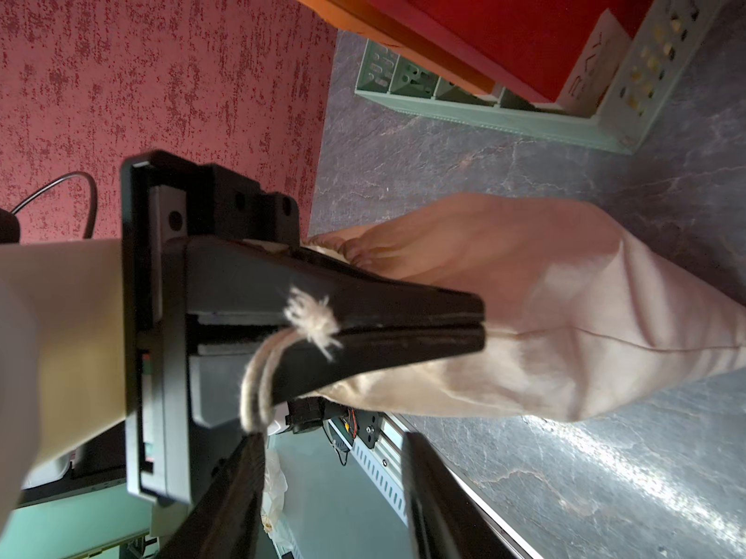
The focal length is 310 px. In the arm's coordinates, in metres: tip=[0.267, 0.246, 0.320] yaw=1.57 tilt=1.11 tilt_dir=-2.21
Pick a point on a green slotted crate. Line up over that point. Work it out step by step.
Green slotted crate: pixel (394, 82)
Going straight down, the gripper lands at: (594, 380)
Error right in the image ≈ -0.189 m
Error up in the image ≈ 0.306 m
Image right, in the arm's axes = (cos(yaw), sin(yaw)) = (cos(1.57), sin(1.57)) = (0.001, 1.000)
Image up, in the arm's axes = (-sin(yaw), cos(yaw)) = (-1.000, 0.001)
Move = error right * image right + error up * image up = -0.189 * (0.001, 1.000) + 0.306 * (-1.000, 0.001) = (-0.306, -0.189) m
New position = tip + move = (0.267, 0.246) + (-0.306, -0.189) = (-0.039, 0.057) m
Distance to move = sqrt((-0.306)^2 + (-0.189)^2) = 0.360 m
Already lined up (within 0.02 m)? 0.360 >= 0.02, so no
